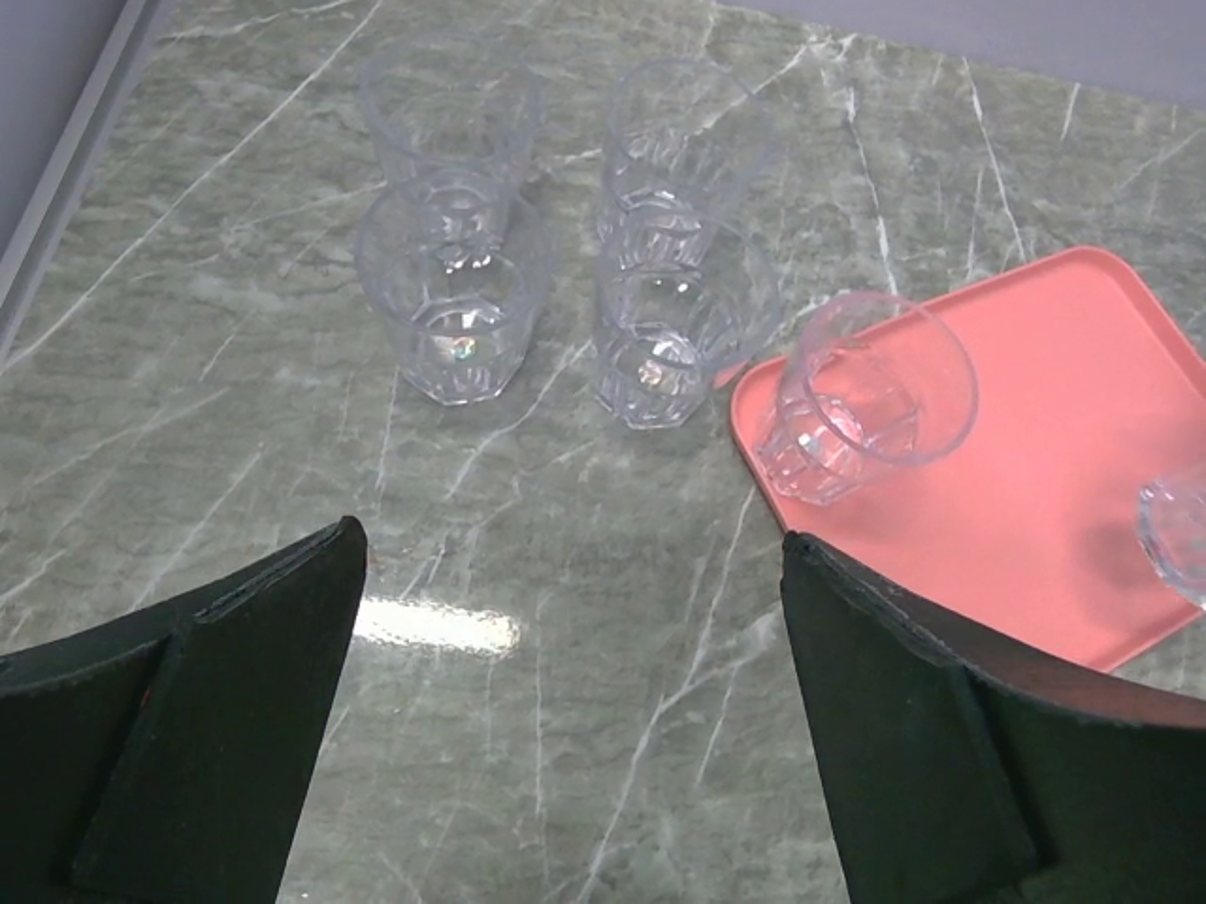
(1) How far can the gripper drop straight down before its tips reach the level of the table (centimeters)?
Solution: 21.3 centimeters
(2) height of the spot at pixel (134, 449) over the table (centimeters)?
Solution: 0.0 centimeters
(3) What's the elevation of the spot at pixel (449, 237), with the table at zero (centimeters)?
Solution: 1.8 centimeters
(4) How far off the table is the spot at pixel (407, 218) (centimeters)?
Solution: 3.0 centimeters
